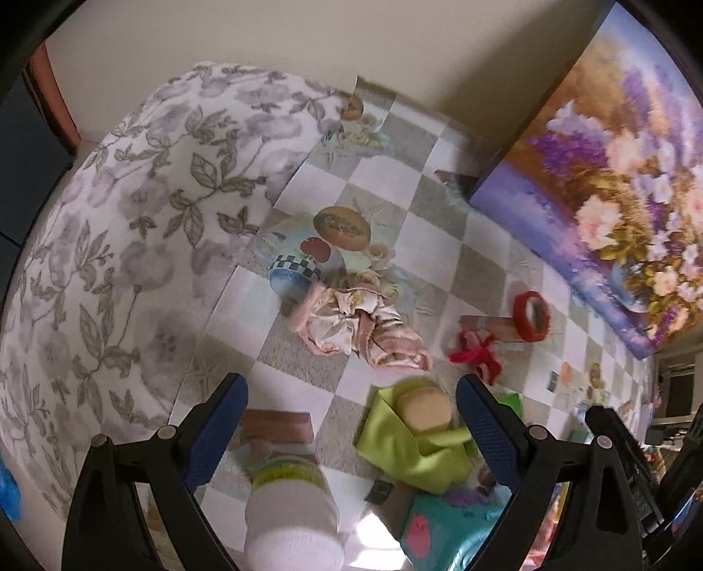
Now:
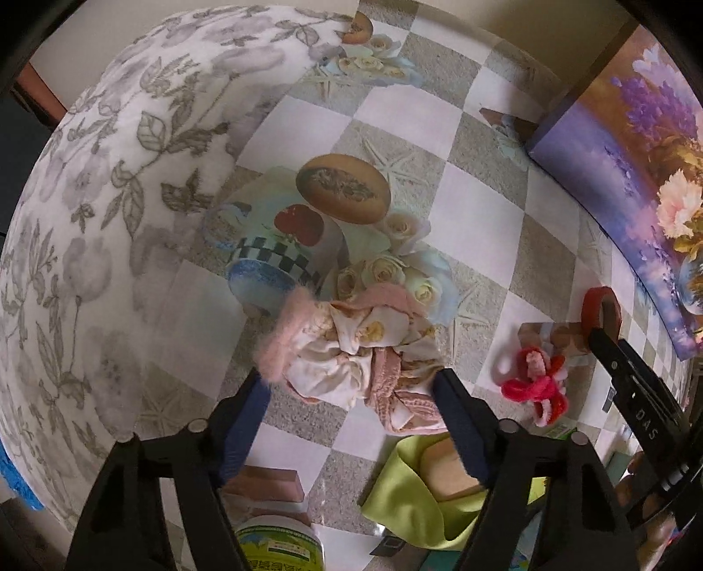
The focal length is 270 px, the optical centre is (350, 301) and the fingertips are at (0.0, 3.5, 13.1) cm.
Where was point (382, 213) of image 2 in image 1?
[366, 244]
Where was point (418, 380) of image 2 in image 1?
[387, 330]
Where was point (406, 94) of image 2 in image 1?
[383, 163]
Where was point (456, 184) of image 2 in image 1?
[413, 225]
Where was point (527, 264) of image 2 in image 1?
[464, 277]
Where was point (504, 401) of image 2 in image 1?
[452, 365]
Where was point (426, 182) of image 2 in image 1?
[394, 225]
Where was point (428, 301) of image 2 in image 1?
[394, 297]
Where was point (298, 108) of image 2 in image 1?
[313, 172]
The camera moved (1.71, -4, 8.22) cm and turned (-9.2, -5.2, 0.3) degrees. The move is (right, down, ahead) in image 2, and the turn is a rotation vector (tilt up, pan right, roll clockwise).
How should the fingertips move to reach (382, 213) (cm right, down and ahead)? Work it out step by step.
Match in image 1: (366, 244)
Lens distortion: too large to triangulate
Estimated depth: about 14.1 cm
Right of the camera: about 1.8 cm
Down from the camera: about -4.8 cm
From the fingertips = (right, down, depth) - fingertips = (1.8, -4.8, 14.1) - (0.0, 3.5, 13.1) = (1.8, -8.3, 1.0) cm
Between the fingers? no
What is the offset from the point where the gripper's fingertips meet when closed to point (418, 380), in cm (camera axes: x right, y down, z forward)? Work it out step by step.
Match in image 1: (387, 330)
Lens distortion: small
Without the rotation = (387, 330) rotated by (9.2, 5.2, -0.3) degrees = (412, 286)
Disparity in y = 286 - 380 = -94 px
Pixels from centre = 286 - 301 = -15 px
Depth = (focal length * move down - pixels from centre * move ahead) / disparity = (270 * (-4) - (-15) * 8.22) / (-94) = (-1080 - (-123.3)) / (-94) = -956.7 / (-94) = 10.2 cm
Right of the camera: about 2.7 cm
Down from the camera: about 3.1 cm
From the fingertips = (right, down, depth) - fingertips = (2.7, 3.1, 10.2) - (0.0, 3.5, 13.1) = (2.7, -0.4, -2.9) cm
Between the fingers? maybe
